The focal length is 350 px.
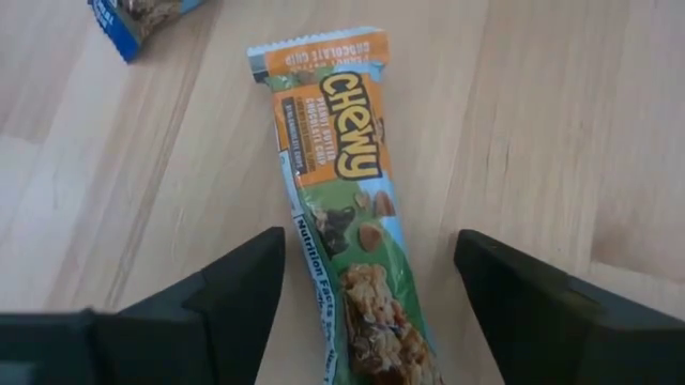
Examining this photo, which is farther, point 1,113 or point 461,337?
point 1,113

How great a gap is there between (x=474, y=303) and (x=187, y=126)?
0.108 m

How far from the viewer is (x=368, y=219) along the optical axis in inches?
3.58

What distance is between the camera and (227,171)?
0.116 metres

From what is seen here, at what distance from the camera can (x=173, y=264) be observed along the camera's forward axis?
0.366 feet

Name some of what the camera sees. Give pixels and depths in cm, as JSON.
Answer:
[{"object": "orange-green Chewy bar", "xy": [341, 203], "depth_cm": 9.2}]

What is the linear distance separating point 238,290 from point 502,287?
61 mm

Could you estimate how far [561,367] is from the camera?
6.4cm

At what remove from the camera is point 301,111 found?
99 millimetres

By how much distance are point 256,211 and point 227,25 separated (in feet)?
0.227

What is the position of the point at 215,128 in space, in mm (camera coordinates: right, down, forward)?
(-44, -22, 118)

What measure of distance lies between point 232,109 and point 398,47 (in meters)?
0.061

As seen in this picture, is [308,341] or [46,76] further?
[46,76]

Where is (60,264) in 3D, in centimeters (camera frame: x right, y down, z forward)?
(-9.4, 2.4, 11.4)

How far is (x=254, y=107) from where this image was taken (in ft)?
0.389

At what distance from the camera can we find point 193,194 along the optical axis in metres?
0.115

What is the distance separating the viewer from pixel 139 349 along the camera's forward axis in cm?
4.1
